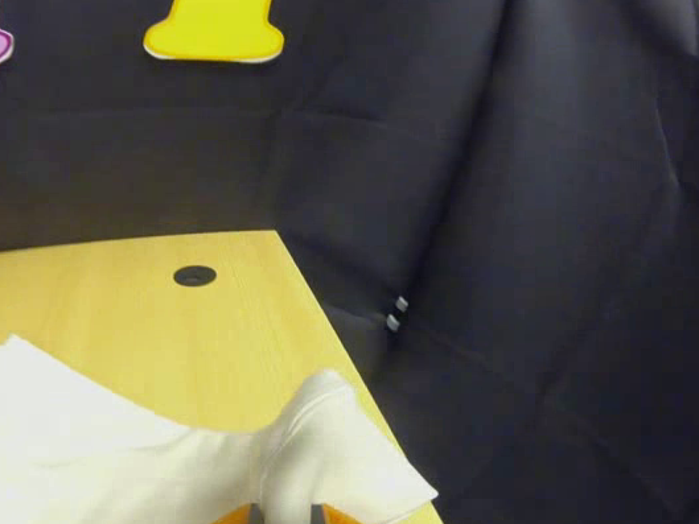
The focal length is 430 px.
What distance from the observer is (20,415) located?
0.237 m

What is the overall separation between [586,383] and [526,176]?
1.013 ft

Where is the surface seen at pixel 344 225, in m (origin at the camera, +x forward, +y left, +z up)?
(0.679, 0.007, 0.068)

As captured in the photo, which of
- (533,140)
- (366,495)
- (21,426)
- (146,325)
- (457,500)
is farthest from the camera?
(457,500)

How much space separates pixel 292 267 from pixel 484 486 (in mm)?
492

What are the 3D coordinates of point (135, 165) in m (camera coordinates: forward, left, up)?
(0.510, 0.279, 0.159)

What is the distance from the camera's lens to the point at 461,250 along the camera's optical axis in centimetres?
61.9

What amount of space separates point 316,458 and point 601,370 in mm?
450

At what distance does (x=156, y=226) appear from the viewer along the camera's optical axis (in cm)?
59.1

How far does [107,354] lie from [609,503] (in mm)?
665

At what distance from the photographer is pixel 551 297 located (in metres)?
0.504

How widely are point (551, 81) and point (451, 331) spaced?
444mm

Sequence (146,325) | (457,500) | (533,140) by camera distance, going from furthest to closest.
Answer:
(457,500), (533,140), (146,325)

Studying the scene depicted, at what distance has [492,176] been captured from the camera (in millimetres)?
572

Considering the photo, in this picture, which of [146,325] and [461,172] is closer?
[146,325]

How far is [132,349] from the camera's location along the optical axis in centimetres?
36.7

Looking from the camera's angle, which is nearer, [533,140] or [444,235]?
[533,140]

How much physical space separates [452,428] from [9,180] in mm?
785

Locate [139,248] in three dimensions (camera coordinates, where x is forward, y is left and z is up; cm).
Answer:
(56.6, 30.3, 3.0)

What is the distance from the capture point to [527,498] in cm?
51.1

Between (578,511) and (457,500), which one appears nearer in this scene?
(578,511)

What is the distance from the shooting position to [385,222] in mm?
689

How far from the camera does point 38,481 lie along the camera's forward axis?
0.190 m
